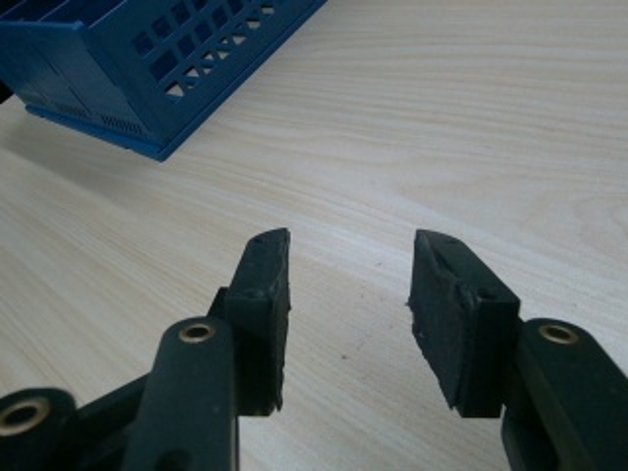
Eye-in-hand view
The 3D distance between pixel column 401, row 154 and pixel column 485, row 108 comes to 0.05 metres.
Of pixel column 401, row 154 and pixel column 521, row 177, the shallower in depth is pixel column 521, row 177.
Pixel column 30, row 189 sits 0.33 metres from the camera.
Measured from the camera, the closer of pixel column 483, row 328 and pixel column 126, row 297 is pixel column 483, row 328.
